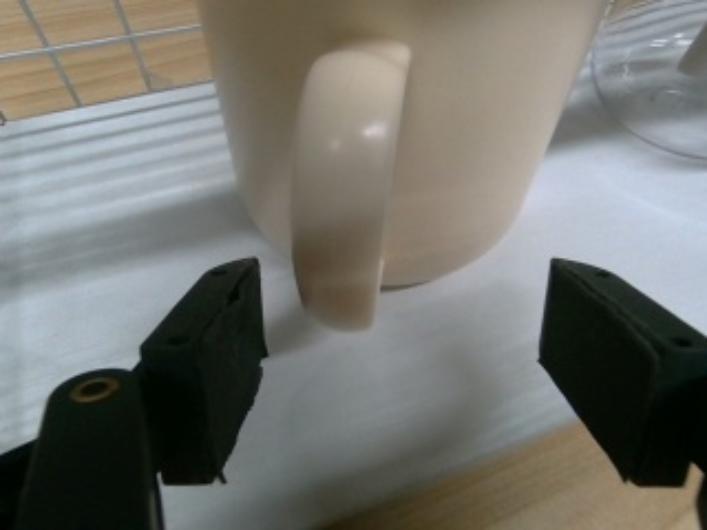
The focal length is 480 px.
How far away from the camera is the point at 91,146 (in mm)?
158

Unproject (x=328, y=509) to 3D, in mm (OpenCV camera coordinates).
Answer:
(-6, 54, 105)

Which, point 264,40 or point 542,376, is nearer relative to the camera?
point 264,40

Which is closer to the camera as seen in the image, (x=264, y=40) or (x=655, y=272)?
(x=264, y=40)

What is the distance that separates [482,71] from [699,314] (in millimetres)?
103

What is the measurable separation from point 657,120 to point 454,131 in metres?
0.122

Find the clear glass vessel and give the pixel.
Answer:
[703,100]

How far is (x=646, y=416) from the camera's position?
2.60 inches

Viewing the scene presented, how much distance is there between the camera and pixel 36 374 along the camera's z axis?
0.118 meters

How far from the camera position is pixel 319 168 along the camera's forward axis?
6.2 cm

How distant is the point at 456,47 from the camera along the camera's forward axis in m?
0.072

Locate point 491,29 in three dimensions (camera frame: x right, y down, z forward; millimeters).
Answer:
(21, -35, 71)

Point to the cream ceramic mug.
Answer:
(407, 122)

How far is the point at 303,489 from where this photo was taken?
0.107 meters

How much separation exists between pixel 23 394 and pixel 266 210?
0.241ft

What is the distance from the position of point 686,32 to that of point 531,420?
178 mm

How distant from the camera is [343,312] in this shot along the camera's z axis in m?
0.081

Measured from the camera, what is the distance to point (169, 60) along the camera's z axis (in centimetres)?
20.4

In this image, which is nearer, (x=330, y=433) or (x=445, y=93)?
(x=445, y=93)
